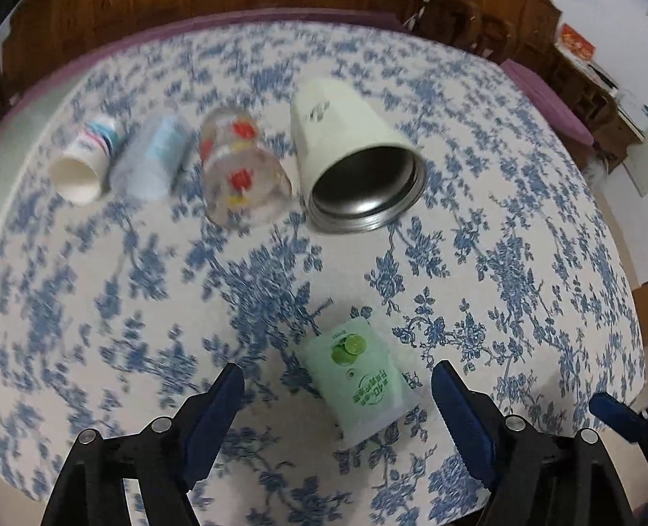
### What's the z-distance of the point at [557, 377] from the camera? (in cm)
19.7 cm

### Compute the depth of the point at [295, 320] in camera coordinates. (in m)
0.200 m

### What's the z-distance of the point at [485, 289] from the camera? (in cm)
22.8 cm

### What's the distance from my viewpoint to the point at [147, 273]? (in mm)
202 mm

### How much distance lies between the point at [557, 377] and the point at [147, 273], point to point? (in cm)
38.9 cm

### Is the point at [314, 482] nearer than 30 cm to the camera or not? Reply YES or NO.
YES

